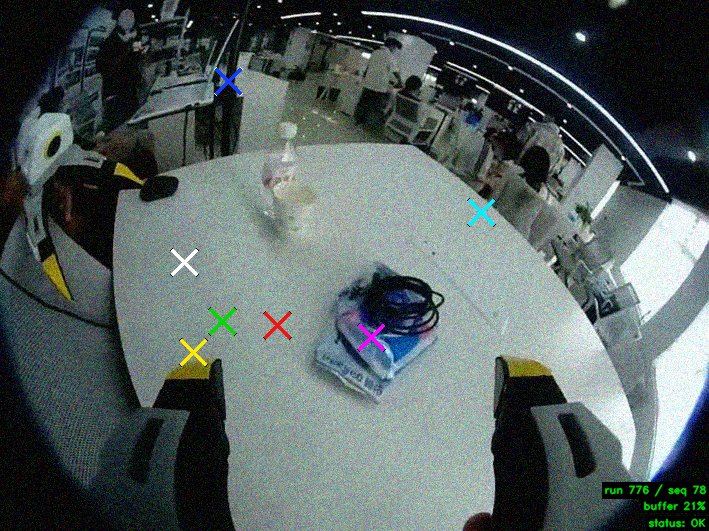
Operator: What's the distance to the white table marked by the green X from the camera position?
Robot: 10.3 in
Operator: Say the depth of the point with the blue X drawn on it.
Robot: 20.1 in
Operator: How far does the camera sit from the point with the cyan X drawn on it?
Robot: 30.1 in
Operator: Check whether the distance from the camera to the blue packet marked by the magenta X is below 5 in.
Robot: no
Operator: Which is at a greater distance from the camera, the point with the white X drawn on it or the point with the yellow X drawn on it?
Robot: the point with the white X drawn on it
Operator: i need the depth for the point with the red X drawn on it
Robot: 11.4 in
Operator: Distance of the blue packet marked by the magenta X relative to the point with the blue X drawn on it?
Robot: 33.4 in
